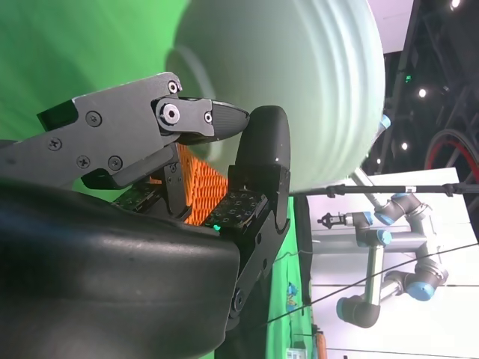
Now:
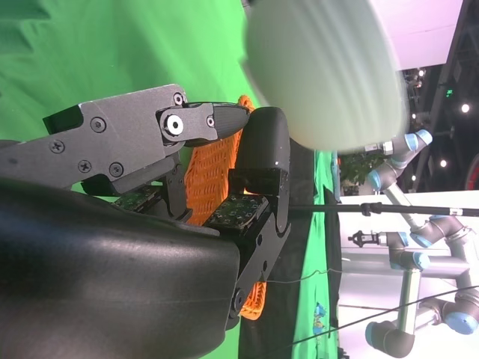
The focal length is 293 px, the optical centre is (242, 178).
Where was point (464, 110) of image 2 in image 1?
[421, 95]
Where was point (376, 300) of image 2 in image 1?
[345, 277]
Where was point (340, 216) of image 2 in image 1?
[309, 199]
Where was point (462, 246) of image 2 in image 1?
[420, 221]
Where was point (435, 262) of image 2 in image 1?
[397, 238]
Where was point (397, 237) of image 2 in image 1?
[362, 217]
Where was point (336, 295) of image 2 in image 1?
[307, 274]
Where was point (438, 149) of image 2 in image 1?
[399, 132]
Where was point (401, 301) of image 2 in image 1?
[367, 276]
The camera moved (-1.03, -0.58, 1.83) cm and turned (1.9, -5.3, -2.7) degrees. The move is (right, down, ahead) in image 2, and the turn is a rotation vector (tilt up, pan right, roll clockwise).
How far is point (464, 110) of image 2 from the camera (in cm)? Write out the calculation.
Match in image 1: (421, 95)
Lens distortion: small
With the camera's turn undone = (421, 95) rotated by (-1.9, 5.3, 2.7) degrees = (463, 110)
Parallax in x = 463 - 464 = -1 px, too small to triangulate
Depth ≈ 482.7 cm
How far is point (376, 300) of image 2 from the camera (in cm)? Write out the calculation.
Match in image 1: (345, 277)
Lens distortion: small
With the camera's turn undone = (345, 277) rotated by (-1.9, 5.3, 2.7) degrees = (373, 298)
Parallax in x = 373 - 376 = -3 px, too small to triangulate
Depth ≈ 175.6 cm
